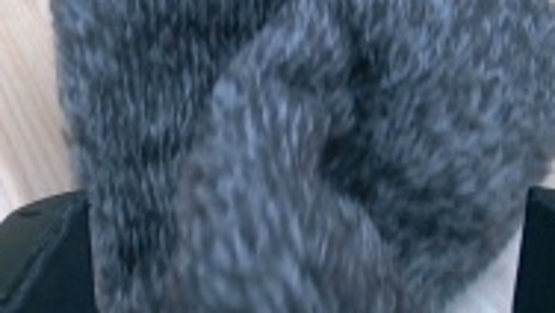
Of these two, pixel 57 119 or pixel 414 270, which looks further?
pixel 57 119

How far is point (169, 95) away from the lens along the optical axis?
151mm

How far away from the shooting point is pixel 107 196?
14.0 cm

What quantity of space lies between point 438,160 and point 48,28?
0.364 feet

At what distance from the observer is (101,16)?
144 millimetres

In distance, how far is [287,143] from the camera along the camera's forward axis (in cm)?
10.9

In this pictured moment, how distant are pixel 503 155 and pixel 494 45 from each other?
1.08 inches

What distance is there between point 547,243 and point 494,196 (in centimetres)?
5.7

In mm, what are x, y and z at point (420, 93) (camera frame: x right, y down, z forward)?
(33, -14, 149)

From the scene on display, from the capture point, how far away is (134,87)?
149 millimetres

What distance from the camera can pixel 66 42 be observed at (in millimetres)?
146

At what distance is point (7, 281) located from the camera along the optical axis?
0.226ft

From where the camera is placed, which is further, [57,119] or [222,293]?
[57,119]

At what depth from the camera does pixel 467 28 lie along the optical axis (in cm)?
15.1

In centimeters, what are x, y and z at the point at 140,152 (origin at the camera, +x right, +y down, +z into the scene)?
(-3.1, -0.1, 14.6)

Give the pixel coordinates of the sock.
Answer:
(320, 95)

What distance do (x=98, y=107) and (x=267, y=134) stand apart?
0.177 feet

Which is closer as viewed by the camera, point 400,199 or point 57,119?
point 400,199
